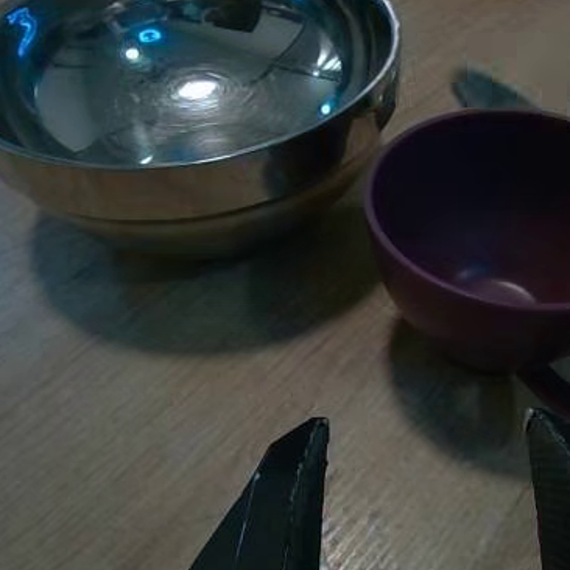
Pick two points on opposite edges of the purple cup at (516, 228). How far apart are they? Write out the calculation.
Physical span: about 10.9 cm
Opposite edges: (484, 369), (543, 112)
Span in pixels = sqrt((543 - 484)^2 + (369 - 112)^2) = 264 px
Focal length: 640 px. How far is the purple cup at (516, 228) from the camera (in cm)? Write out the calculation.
Distance from the camera = focal length * physical span / span in pixels = 640 * 10.9 / 264 = 26.4 cm
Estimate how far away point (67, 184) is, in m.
0.23
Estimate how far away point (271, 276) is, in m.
0.30
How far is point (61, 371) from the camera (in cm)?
26.6
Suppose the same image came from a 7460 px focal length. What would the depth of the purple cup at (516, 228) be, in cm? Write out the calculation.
Distance from the camera = focal length * physical span / span in pixels = 7460 * 10.9 / 264 = 308.0 cm
